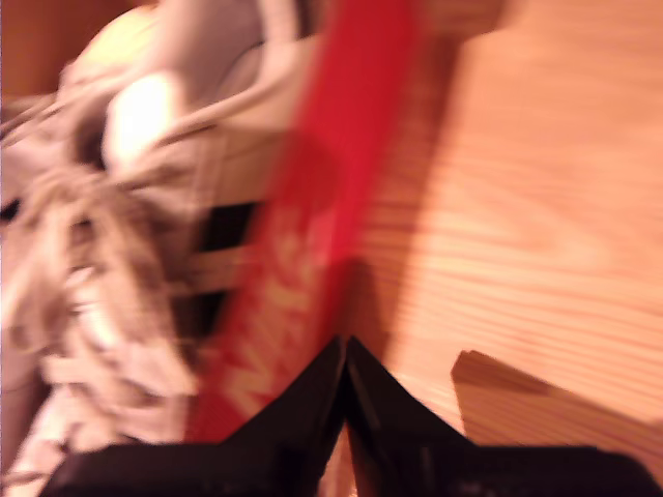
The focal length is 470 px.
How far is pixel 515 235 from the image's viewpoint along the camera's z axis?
0.652 ft

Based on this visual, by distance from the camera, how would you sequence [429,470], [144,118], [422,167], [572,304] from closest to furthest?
[429,470] < [144,118] < [572,304] < [422,167]

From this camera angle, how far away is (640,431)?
156mm

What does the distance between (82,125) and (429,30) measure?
0.617 feet

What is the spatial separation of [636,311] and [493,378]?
0.056 meters

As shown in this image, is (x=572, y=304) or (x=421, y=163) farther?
(x=421, y=163)

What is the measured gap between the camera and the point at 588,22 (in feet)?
0.742

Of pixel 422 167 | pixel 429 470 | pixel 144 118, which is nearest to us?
pixel 429 470

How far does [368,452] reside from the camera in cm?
9.2

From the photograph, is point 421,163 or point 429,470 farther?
point 421,163

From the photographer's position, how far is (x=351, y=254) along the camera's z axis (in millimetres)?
209

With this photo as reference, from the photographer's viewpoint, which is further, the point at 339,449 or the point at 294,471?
the point at 339,449

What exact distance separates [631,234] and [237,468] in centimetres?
18.1

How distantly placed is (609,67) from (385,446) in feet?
0.692

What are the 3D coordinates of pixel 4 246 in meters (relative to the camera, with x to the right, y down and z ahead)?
(-0.098, 0.000, 0.140)

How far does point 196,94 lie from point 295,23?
0.036m

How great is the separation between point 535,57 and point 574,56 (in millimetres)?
17

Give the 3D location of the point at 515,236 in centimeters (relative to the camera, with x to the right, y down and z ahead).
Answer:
(7.5, -0.5, 19.9)

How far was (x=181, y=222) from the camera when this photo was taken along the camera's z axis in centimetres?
13.6

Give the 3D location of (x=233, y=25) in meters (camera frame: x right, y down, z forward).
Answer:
(-0.033, -0.072, 0.152)

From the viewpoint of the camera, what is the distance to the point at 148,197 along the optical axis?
0.439 feet

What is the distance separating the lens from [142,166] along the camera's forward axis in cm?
13.2

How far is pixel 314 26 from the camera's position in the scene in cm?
14.6
